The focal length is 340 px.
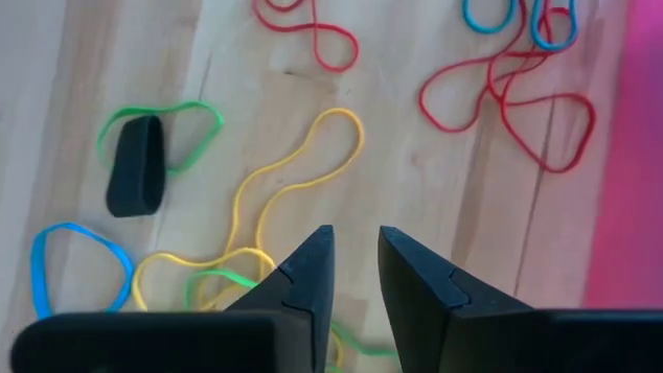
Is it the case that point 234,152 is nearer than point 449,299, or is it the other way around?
point 449,299

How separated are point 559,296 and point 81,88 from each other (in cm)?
31.4

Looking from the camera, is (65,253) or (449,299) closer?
(449,299)

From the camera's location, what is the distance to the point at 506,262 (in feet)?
0.68

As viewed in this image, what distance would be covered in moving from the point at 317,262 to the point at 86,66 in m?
0.20

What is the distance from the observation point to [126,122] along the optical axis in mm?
188

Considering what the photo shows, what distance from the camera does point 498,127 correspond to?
0.21 metres

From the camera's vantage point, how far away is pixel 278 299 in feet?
0.20

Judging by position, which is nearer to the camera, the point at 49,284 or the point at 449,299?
the point at 449,299

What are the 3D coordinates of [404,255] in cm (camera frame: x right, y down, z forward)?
(1.8, 1.7, 8.3)

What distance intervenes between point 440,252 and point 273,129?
0.12 meters

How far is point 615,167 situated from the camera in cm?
21.1

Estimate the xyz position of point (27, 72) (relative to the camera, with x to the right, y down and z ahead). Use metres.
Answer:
(-0.175, -0.066, 0.193)

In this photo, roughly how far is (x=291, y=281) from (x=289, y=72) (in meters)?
0.16

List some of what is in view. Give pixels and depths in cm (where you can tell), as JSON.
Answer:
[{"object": "yellow band", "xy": [295, 187]}, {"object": "green band", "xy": [164, 130]}, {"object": "small black block", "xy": [135, 164], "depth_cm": 17.6}]

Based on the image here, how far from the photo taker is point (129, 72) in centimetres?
19.6

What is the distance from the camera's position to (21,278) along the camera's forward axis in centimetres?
19.3

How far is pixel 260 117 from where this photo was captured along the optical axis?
7.89 inches
